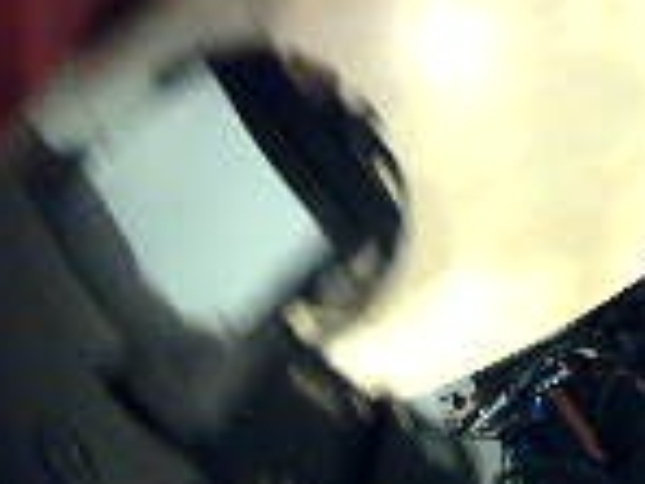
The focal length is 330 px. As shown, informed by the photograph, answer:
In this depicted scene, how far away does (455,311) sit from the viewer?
126mm

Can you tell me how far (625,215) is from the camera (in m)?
0.099

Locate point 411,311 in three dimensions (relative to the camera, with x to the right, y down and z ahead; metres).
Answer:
(0.031, 0.027, 0.124)

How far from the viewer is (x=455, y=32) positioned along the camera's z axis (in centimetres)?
6.1

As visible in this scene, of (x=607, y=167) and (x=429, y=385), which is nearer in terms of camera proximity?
(x=607, y=167)

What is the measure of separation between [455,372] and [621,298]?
0.630ft

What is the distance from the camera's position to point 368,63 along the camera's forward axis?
68 mm

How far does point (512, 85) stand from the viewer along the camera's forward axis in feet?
0.223

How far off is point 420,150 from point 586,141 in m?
0.057

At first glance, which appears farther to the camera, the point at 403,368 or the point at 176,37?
the point at 403,368

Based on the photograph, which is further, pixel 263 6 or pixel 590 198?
pixel 590 198

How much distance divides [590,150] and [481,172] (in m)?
0.042

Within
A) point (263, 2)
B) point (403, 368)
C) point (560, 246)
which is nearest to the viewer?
point (263, 2)

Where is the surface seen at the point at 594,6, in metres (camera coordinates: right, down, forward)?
(0.068, -0.060, 0.050)

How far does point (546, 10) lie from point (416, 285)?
9.6 centimetres

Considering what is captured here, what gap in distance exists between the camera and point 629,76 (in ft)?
0.202

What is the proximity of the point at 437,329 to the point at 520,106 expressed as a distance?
3.71 inches

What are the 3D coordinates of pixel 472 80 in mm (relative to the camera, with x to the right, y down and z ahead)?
(35, -39, 68)

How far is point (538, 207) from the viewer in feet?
0.309

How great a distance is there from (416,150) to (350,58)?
0.096 feet

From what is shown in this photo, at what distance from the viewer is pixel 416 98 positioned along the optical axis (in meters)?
0.072

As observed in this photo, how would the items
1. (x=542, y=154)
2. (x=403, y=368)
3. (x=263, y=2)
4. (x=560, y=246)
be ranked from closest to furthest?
(x=263, y=2) → (x=542, y=154) → (x=560, y=246) → (x=403, y=368)

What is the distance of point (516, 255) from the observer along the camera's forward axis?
108 mm
